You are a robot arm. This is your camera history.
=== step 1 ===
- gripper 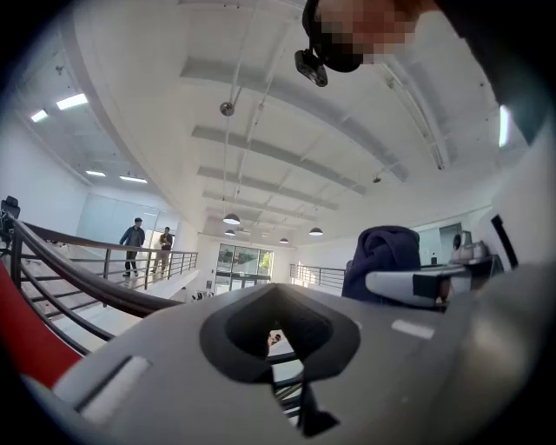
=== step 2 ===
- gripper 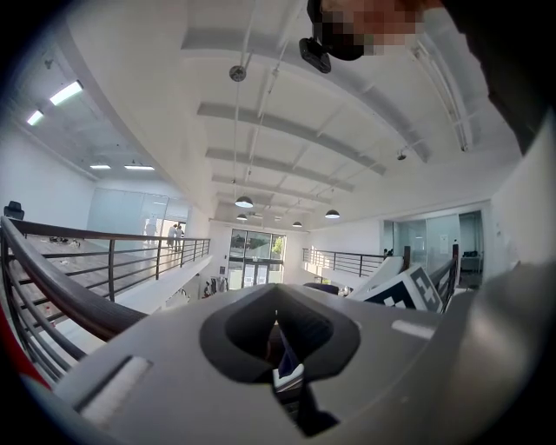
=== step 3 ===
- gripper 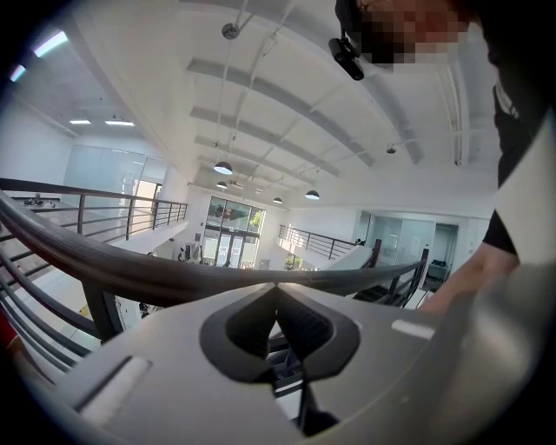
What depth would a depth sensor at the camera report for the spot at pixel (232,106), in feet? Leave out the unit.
8.5
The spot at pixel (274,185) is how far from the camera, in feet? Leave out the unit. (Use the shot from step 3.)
22.9
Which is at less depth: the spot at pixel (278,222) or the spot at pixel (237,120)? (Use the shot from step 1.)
spot at pixel (237,120)
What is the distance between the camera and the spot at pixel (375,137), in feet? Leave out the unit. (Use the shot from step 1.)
6.8
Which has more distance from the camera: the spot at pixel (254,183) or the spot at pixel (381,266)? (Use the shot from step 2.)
spot at pixel (254,183)
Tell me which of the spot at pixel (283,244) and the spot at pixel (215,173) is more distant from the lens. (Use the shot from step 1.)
spot at pixel (283,244)
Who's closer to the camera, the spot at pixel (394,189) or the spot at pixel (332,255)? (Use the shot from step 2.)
spot at pixel (394,189)
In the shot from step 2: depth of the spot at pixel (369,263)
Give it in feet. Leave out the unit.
13.1
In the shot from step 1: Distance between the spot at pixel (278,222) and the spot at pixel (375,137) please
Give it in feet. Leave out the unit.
18.1
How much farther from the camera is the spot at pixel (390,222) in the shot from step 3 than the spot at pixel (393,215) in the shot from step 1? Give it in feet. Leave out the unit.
3.8
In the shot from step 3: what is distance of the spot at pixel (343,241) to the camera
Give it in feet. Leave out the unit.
14.5
